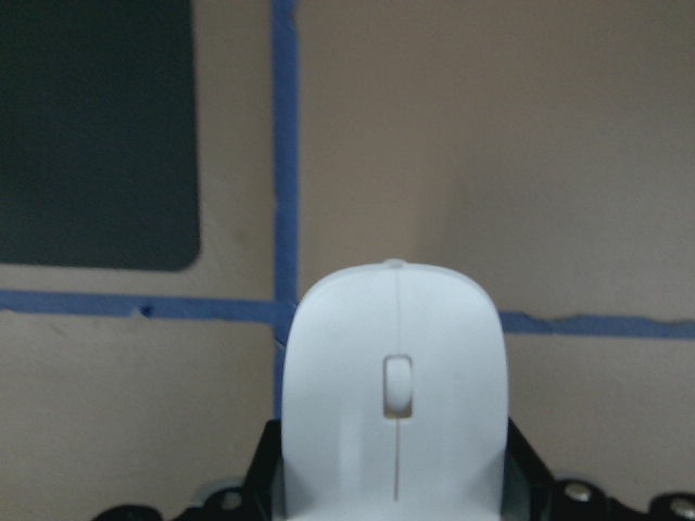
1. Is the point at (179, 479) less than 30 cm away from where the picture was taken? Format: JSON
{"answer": true}
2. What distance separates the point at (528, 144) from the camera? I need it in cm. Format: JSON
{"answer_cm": 20.2}
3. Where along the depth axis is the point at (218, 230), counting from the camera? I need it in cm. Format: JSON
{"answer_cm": 20.7}
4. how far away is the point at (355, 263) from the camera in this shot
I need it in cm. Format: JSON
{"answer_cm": 21.2}
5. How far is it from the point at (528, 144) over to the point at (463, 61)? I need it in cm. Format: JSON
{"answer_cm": 4.2}
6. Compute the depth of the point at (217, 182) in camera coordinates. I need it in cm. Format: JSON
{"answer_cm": 20.2}
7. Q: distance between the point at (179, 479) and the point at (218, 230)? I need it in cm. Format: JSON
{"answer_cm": 12.1}
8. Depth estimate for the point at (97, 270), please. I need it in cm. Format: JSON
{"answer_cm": 21.0}
